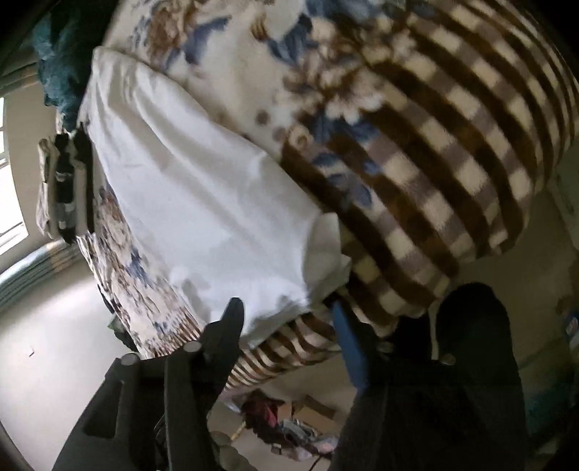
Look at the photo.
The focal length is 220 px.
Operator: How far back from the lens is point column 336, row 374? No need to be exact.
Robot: 107 centimeters
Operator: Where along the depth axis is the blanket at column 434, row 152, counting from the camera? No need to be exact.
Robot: 8 centimeters
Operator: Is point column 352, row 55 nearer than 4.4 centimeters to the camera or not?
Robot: No
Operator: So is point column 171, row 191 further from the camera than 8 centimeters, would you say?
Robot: Yes
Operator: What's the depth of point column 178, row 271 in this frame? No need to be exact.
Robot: 20 centimeters
